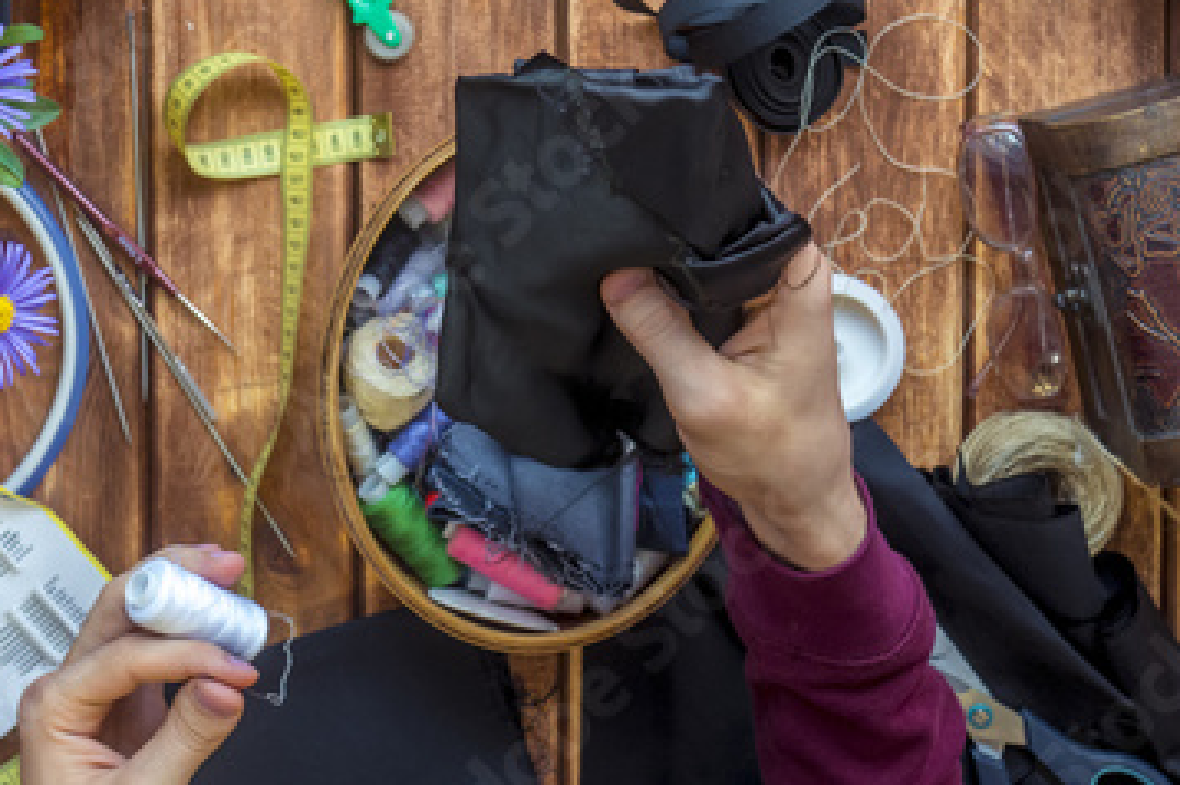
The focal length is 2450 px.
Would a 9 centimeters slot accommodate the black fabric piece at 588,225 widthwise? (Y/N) N.
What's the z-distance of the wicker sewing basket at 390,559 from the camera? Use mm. 1058 millimeters.
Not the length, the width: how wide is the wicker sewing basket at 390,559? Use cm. 18.1 centimeters.
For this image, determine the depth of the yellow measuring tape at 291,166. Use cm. 108.7 centimeters.
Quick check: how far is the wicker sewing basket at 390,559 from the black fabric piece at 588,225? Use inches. 9.1 inches.
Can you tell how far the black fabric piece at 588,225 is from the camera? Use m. 0.890 meters.
